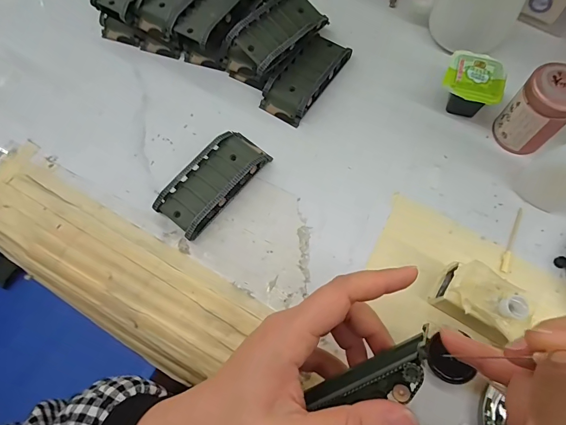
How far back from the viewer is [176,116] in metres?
0.345

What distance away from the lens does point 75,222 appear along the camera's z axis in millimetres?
311

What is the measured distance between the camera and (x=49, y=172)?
1.087 ft

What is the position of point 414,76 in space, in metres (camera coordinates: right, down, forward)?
(0.130, -0.134, 0.350)

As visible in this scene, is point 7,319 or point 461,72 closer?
point 461,72

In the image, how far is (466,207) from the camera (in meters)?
0.294

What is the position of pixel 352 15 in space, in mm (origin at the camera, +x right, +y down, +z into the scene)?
(74, -206, 375)

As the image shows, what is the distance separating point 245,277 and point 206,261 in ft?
0.117

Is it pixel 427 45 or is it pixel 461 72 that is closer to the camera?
pixel 461 72

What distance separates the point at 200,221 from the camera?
11.54 inches

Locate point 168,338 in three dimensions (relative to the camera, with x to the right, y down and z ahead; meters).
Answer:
(-0.081, 0.090, 0.267)

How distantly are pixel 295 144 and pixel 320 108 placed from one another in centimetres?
4.4

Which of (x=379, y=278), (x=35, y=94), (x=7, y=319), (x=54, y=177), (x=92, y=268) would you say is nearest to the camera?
(x=379, y=278)

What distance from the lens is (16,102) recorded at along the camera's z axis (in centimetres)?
38.0

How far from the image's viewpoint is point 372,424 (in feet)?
0.525

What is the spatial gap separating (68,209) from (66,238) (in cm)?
2.7

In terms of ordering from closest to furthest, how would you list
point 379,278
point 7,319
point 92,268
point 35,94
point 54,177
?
point 379,278
point 92,268
point 54,177
point 35,94
point 7,319

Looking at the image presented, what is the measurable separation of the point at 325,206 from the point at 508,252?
15.2 centimetres

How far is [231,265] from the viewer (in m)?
0.293

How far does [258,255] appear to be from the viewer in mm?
293

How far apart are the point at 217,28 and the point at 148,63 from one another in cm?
8.4

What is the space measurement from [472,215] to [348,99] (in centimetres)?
15.5

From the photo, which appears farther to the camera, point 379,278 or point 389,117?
point 389,117
